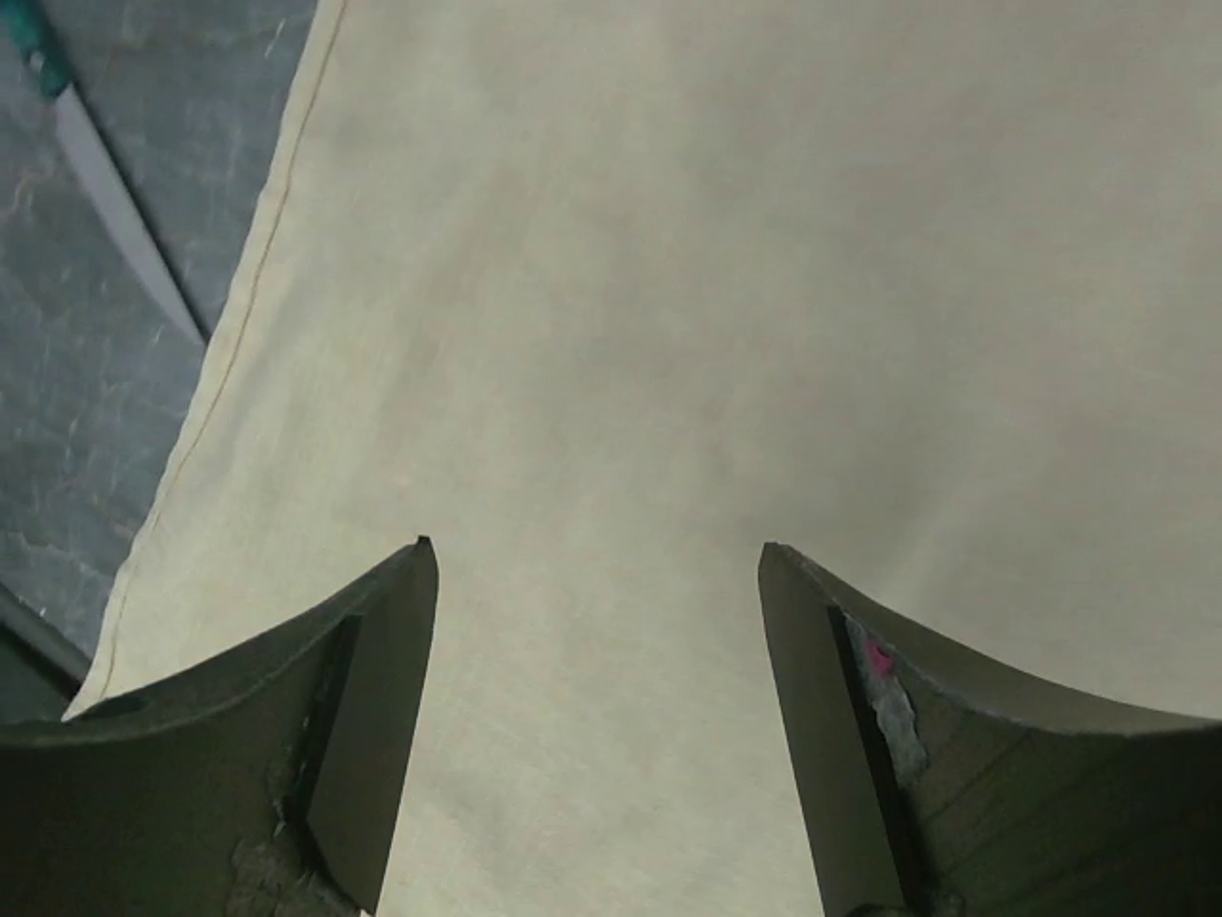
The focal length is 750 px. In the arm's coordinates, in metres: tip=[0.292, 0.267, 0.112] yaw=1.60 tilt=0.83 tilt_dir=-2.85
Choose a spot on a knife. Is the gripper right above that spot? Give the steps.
Knife: pixel (31, 37)
Where the gripper would land: (685, 504)
Gap right in the image ≈ -0.255 m
Gap up in the image ≈ 0.179 m
Image right, in the arm's axes = (cos(yaw), sin(yaw)) = (cos(1.60), sin(1.60)) = (-0.029, 1.000)
Image up, in the arm's axes = (-sin(yaw), cos(yaw)) = (-1.000, -0.029)
Move = gap right × image right + gap up × image up = -0.255 × (-0.029, 1.000) + 0.179 × (-1.000, -0.029) = (-0.172, -0.260) m
New position = tip + move = (0.292, 0.267) + (-0.172, -0.260) = (0.120, 0.007) m
Distance to move = √((-0.172)² + (-0.260)²) = 0.312 m
Lined up (within 0.02 m)? 0.312 ≥ 0.02, so no
